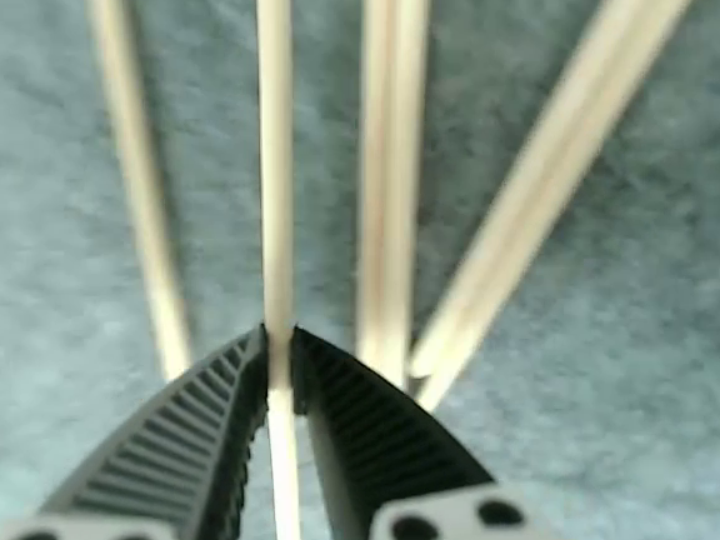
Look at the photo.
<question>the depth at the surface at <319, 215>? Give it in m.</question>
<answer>0.133 m</answer>
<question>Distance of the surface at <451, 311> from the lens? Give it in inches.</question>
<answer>5.3 in</answer>
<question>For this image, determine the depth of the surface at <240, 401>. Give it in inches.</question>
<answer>4.1 in</answer>
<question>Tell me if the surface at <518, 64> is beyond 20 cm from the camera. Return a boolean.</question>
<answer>False</answer>
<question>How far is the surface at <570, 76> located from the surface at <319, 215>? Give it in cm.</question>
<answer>6.0 cm</answer>
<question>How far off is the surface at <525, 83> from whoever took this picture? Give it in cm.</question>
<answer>11.3 cm</answer>
